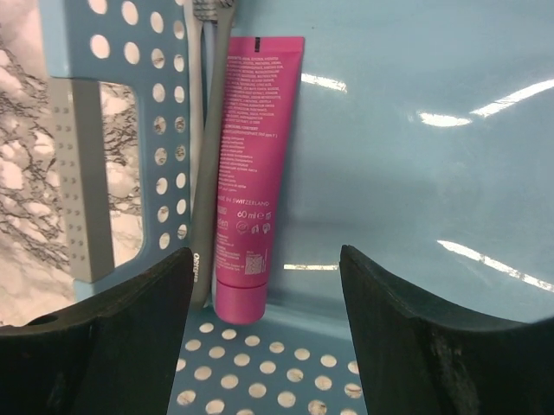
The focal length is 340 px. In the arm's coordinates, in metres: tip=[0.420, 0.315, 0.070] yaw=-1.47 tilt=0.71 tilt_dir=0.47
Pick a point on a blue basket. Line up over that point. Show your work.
Blue basket: pixel (287, 363)
Where the gripper would land: (294, 227)
Offset right in the picture ≈ 0.003 m
Offset up in the picture ≈ -0.070 m
Picture right, in the arm's axes = (cos(yaw), sin(yaw)) = (cos(-1.47), sin(-1.47)) = (0.101, -0.995)
Picture up, in the arm's axes = (-sin(yaw), cos(yaw)) = (0.995, 0.101)
Move = offset right × picture right + offset up × picture up = 0.003 × (0.101, -0.995) + (-0.070) × (0.995, 0.101) = (-0.069, -0.010) m
Target = tip + move = (0.420, 0.315) + (-0.069, -0.010) = (0.351, 0.305) m
Length of the move = √((-0.069)² + (-0.010)²) = 0.070 m
Lined up to begin with (within 0.02 m)? 0.070 ≥ 0.02, so no
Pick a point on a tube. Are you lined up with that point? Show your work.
Tube: pixel (262, 64)
Where the gripper would land: (294, 227)
Offset right in the picture ≈ -0.012 m
Offset up in the picture ≈ 0.086 m
Picture right, in the arm's axes = (cos(yaw), sin(yaw)) = (cos(-1.47), sin(-1.47)) = (0.101, -0.995)
Picture up, in the arm's axes = (-sin(yaw), cos(yaw)) = (0.995, 0.101)
Move = offset right × picture right + offset up × picture up = -0.012 × (0.101, -0.995) + 0.086 × (0.995, 0.101) = (0.084, 0.021) m
Target = tip + move = (0.420, 0.315) + (0.084, 0.021) = (0.504, 0.336) m
Length of the move = √(0.084² + 0.021²) = 0.087 m
Lined up (within 0.02 m)? 0.087 ≥ 0.02, so no
